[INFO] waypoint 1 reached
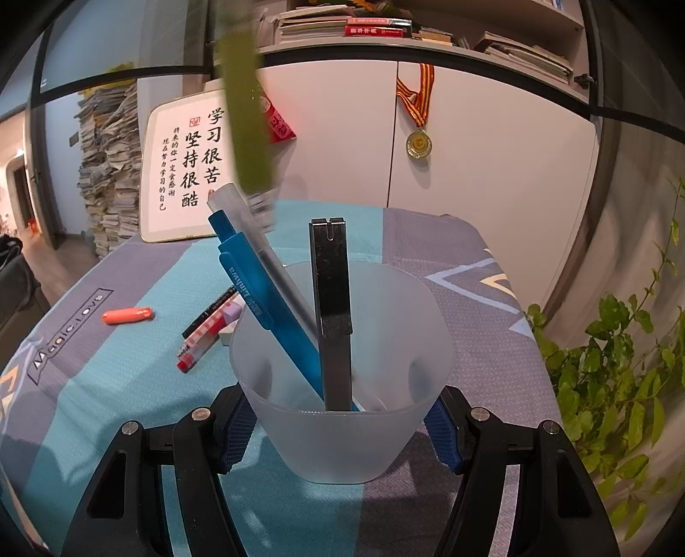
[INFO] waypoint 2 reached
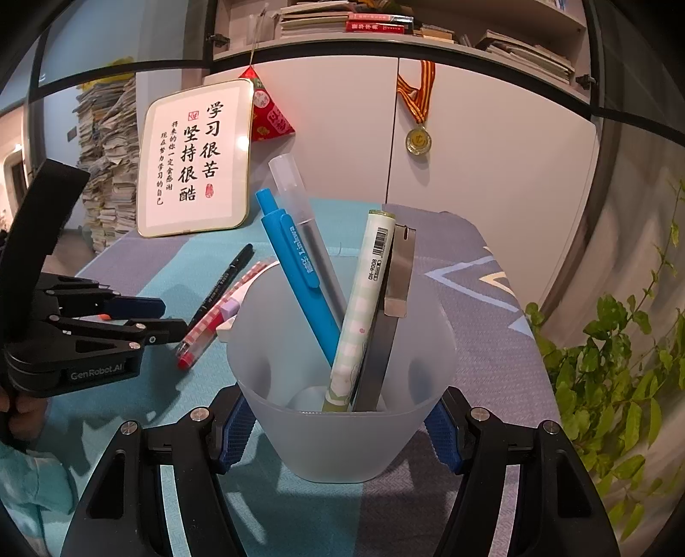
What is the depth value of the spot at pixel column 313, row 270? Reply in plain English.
The estimated depth of the spot at pixel column 313, row 270 from the camera is 0.096 meters.
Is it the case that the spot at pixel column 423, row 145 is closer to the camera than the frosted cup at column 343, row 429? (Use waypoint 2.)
No
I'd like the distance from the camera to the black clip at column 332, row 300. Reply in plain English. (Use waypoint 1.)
The range from the camera to the black clip at column 332, row 300 is 0.081 meters.
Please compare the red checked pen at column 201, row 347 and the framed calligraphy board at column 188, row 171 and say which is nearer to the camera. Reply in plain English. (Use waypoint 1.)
Of the red checked pen at column 201, row 347 and the framed calligraphy board at column 188, row 171, the camera is closer to the red checked pen.
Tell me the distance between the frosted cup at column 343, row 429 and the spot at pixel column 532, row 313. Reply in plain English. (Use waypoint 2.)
Measured point to point, the frosted cup at column 343, row 429 and the spot at pixel column 532, row 313 are 0.558 meters apart.
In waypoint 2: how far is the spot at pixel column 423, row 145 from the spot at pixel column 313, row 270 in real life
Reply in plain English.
The distance from the spot at pixel column 313, row 270 to the spot at pixel column 423, row 145 is 0.529 meters.
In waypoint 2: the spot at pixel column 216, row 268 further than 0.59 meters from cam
No
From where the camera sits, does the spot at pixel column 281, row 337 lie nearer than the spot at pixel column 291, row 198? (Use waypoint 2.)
No
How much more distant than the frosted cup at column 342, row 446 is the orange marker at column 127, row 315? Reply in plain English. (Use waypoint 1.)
From the camera, the orange marker at column 127, row 315 is more distant than the frosted cup at column 342, row 446 by 0.122 meters.
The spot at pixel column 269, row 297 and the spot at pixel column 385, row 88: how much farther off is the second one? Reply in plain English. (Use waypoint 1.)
The spot at pixel column 385, row 88 sits deeper in the scene than the spot at pixel column 269, row 297, by 0.361 meters.
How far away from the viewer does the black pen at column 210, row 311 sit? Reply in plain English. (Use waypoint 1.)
As far as I can tell, the black pen at column 210, row 311 is 0.215 meters from the camera.
